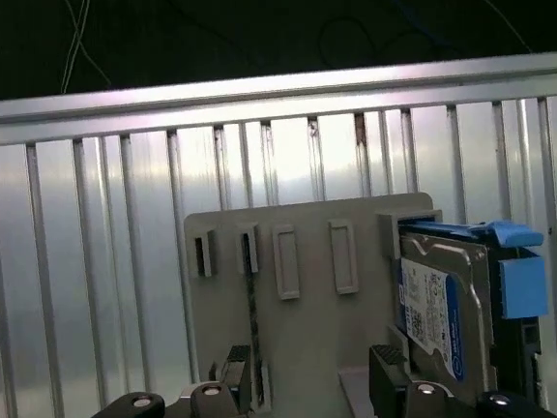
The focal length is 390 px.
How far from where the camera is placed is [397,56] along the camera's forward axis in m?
1.153

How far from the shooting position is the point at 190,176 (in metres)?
0.326

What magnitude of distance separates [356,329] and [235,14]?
1.102m

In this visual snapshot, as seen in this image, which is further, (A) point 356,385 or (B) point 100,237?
(B) point 100,237

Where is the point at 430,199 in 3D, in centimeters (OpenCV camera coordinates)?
(12.8, -0.8, 31.9)

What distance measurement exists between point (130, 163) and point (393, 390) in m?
0.284

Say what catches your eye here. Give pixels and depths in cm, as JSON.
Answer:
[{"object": "disk", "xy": [434, 307], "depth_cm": 23.1}]

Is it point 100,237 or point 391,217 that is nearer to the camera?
point 391,217

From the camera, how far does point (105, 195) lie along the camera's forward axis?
0.328 m

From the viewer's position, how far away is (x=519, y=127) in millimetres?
325

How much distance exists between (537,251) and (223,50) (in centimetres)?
105.5

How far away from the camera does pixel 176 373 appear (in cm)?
32.7

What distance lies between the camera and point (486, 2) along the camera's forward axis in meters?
1.150

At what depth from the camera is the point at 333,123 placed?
325 millimetres

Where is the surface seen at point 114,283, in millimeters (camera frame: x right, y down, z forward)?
(-139, 63, 328)

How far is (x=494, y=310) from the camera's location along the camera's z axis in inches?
6.67

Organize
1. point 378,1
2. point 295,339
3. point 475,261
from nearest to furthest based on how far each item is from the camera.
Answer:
1. point 475,261
2. point 295,339
3. point 378,1

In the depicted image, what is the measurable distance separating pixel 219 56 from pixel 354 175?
0.971 m
